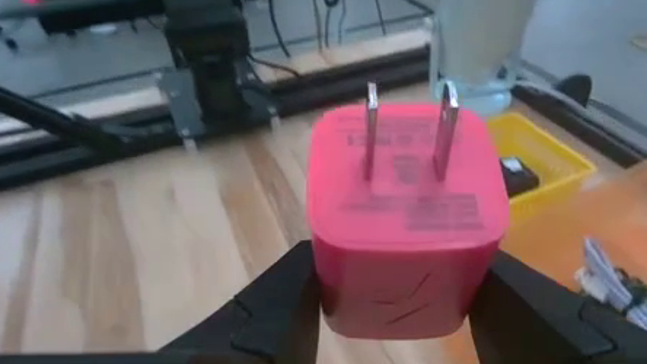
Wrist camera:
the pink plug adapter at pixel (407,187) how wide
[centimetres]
About 3.3 centimetres across.
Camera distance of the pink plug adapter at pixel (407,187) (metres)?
The camera is 0.082 metres from the pink plug adapter at pixel (407,187).
